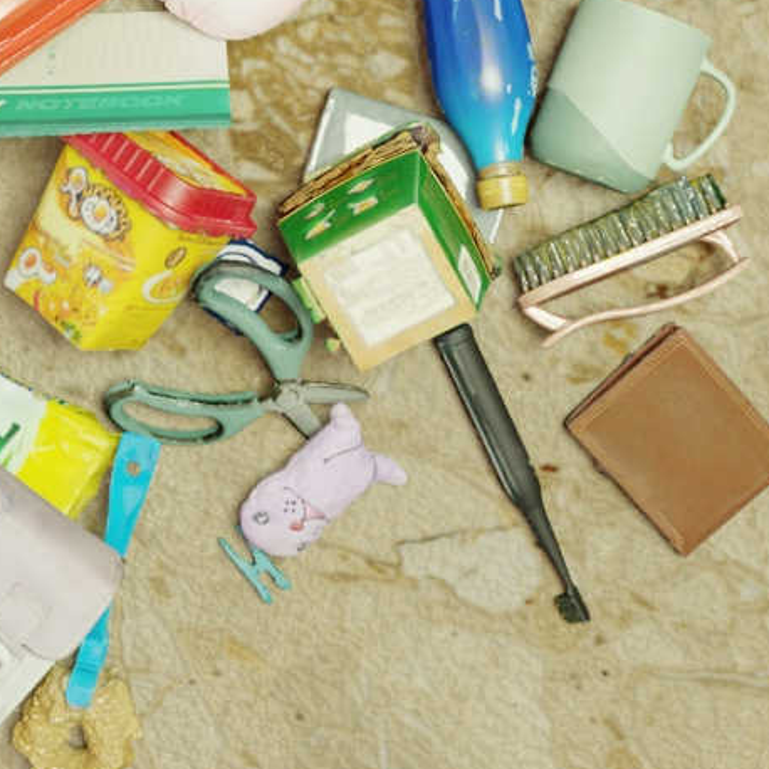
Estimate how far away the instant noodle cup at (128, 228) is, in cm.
94.3
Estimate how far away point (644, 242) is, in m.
0.944
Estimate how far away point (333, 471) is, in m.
0.973
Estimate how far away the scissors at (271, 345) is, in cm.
95.9
